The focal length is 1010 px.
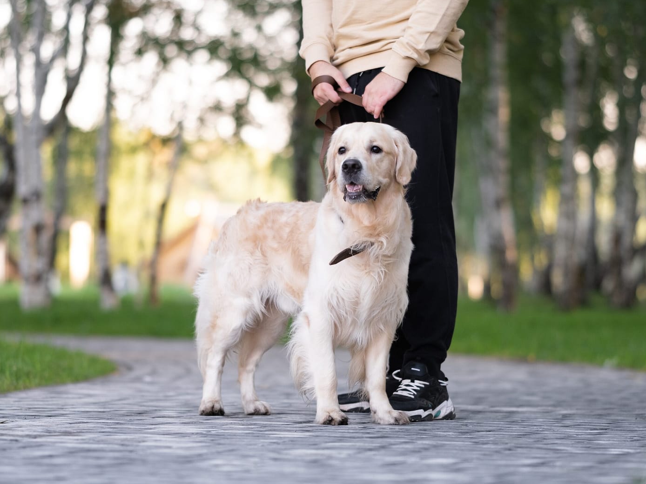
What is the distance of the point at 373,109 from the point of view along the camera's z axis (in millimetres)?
5266

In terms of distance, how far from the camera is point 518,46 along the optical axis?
30.1m

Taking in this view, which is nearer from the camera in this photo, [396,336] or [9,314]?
[396,336]

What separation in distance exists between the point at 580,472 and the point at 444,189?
2446mm

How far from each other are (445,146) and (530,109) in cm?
2792

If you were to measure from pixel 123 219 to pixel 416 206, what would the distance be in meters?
49.4

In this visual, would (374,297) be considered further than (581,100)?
No

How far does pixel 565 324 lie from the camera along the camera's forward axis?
53.7 ft

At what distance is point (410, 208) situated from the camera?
5.43 meters

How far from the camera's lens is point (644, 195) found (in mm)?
35307

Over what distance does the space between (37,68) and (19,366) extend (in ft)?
44.5

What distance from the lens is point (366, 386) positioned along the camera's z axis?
5.04m

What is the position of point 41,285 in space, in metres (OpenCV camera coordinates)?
(-5.84, 0.90, 20.77)

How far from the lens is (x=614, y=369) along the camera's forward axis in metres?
9.33

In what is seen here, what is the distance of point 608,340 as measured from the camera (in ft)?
40.3

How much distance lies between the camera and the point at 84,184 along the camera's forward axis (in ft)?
166

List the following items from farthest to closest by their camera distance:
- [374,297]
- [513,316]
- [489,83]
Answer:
1. [489,83]
2. [513,316]
3. [374,297]

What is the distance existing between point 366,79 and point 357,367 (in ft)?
5.14

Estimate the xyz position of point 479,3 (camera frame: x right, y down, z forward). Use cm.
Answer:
(359, -548, 2317)

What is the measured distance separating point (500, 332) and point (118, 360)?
19.3 feet

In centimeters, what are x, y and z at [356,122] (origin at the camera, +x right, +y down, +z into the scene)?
(17, -60, 507)

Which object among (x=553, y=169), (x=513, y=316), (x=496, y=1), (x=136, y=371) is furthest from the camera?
(x=553, y=169)

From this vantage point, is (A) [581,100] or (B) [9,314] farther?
(A) [581,100]
